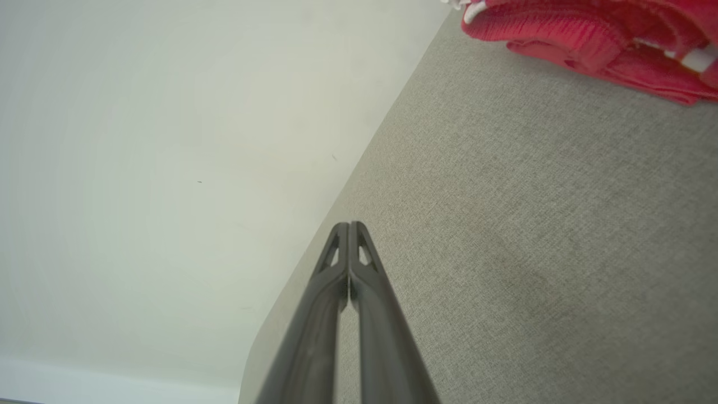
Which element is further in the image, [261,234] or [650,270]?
[261,234]

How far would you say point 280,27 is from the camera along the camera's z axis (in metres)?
0.482

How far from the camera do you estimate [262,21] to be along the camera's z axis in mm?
473

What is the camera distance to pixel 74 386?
2.417 feet

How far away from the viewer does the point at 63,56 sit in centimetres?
39.3

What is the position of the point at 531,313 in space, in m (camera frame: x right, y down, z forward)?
(0.093, 0.048, 0.146)

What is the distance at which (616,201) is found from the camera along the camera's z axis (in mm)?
129

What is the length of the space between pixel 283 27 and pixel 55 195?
55.8 cm

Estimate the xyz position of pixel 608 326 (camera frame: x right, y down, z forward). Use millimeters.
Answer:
(111, 46, 118)

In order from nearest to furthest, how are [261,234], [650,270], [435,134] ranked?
[650,270] → [435,134] → [261,234]

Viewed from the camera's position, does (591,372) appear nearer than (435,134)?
Yes

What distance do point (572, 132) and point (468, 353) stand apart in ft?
0.480

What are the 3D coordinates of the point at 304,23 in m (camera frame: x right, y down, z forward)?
(-0.098, -0.359, 0.483)

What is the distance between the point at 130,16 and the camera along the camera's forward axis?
0.424 metres

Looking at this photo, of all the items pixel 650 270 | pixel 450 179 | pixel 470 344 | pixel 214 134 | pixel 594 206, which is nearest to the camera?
pixel 650 270

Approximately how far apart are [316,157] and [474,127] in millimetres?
436

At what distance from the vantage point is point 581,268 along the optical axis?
0.134 meters

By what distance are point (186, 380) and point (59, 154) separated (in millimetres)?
860

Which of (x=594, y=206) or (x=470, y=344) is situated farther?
(x=470, y=344)

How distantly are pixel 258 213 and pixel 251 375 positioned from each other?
1.164ft

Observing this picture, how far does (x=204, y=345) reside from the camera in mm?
892

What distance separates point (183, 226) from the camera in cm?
66.2

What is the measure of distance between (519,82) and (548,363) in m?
0.194
